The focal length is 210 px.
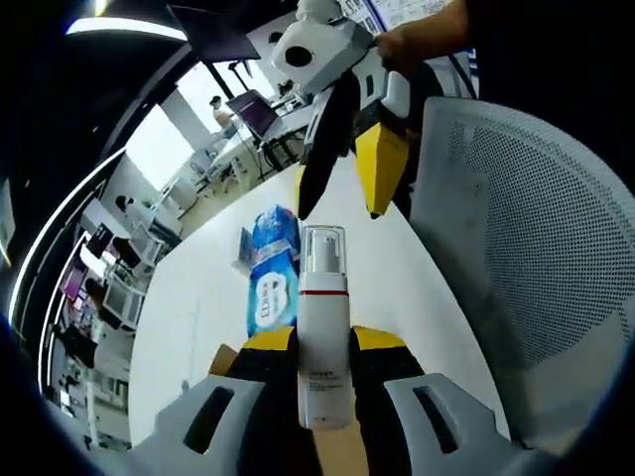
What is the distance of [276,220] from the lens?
446 mm

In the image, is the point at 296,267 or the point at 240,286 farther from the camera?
the point at 240,286

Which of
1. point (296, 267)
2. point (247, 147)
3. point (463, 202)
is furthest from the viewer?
point (247, 147)

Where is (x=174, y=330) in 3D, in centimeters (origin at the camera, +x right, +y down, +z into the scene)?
(-46.7, 29.4, 47.4)

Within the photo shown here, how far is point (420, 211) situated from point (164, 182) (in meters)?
5.84

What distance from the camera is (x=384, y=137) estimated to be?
3.31 inches

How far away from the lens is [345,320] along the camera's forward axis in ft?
0.34

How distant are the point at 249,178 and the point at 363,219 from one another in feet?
8.44

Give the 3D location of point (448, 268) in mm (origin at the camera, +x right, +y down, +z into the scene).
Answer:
(190, 50, 280)

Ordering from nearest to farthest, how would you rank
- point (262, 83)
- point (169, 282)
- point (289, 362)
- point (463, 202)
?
point (289, 362) < point (463, 202) < point (169, 282) < point (262, 83)

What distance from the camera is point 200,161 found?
134.25 inches

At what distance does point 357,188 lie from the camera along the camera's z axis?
48.4 centimetres

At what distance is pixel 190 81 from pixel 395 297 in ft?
17.60

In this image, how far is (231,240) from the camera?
615 millimetres

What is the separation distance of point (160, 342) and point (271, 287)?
542 millimetres

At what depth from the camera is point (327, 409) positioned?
7.9cm

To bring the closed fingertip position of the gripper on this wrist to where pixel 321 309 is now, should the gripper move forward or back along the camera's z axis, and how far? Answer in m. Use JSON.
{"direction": "back", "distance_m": 0.019}

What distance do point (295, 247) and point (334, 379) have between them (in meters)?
0.35

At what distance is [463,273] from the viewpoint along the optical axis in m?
0.25

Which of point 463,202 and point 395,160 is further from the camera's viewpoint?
point 463,202

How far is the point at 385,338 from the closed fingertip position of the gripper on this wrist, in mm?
47

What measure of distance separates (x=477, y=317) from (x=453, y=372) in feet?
0.28

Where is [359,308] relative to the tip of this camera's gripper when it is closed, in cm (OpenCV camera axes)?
(5.5, 6.0, 17.8)

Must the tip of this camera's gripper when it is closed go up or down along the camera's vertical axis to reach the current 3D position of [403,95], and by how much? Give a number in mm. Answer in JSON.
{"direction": "up", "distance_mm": 123}

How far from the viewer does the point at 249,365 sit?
0.216 feet

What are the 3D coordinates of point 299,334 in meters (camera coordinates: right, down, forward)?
(-0.014, 0.052, 0.101)

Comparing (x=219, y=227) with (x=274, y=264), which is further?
(x=219, y=227)
